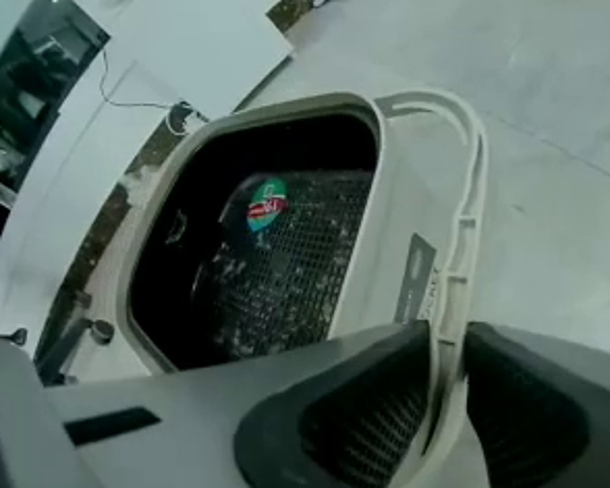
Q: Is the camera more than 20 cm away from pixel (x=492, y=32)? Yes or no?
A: yes
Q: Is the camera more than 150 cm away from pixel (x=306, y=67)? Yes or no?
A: no
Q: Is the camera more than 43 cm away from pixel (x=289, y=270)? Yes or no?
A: no
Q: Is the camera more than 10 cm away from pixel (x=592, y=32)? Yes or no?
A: yes
